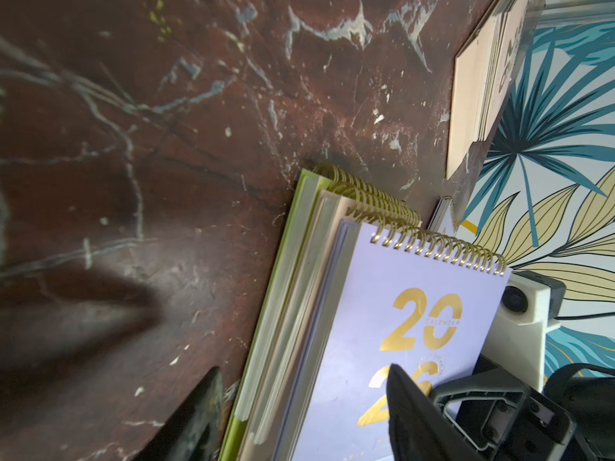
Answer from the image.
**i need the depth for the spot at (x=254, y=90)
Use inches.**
~3.9 in.

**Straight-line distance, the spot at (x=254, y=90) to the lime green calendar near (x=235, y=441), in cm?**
~18.2 cm.

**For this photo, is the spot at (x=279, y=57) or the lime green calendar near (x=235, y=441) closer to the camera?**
The spot at (x=279, y=57).

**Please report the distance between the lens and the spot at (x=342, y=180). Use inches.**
~5.4 in.

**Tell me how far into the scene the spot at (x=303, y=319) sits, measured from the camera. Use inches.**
~5.1 in.

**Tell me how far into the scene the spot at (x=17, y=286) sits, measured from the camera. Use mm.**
~67 mm.

